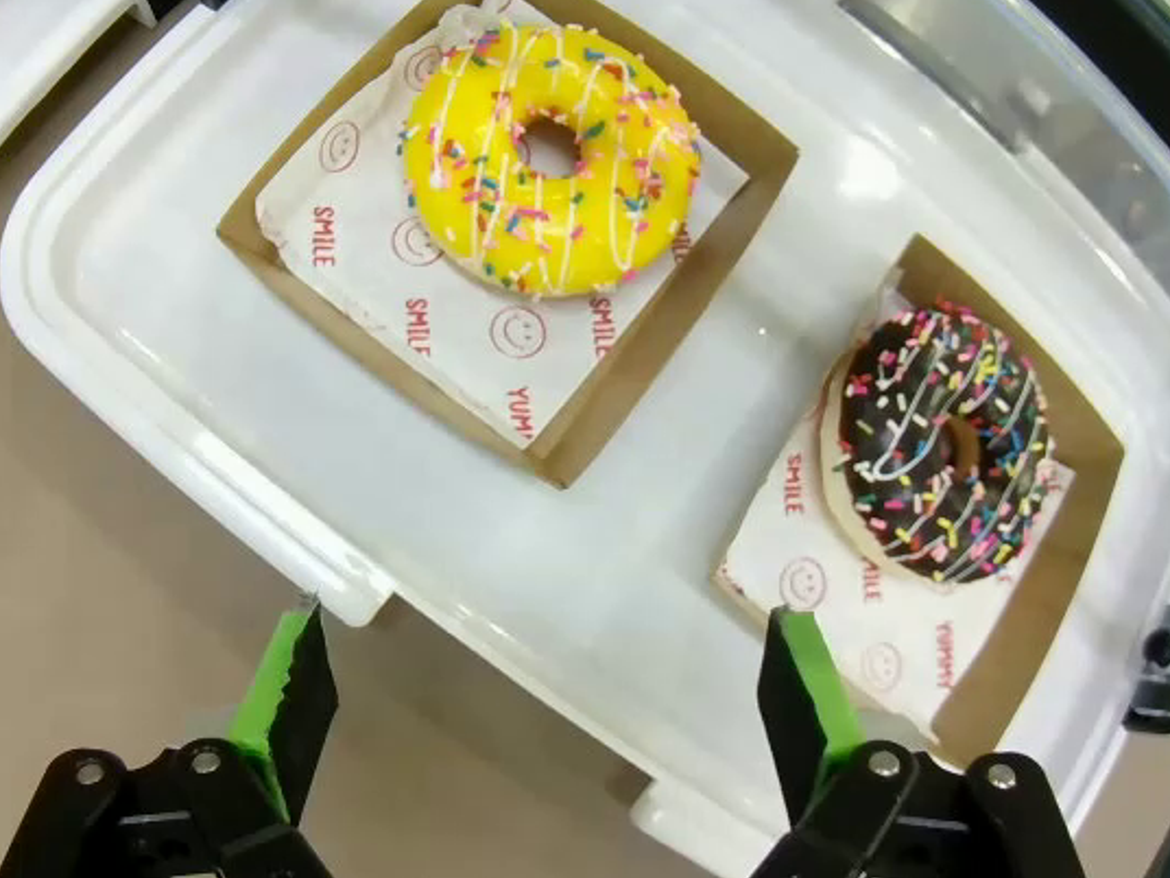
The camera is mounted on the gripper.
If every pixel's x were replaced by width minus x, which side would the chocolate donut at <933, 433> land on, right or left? left
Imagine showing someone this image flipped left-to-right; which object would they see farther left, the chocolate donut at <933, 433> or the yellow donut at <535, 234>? the chocolate donut
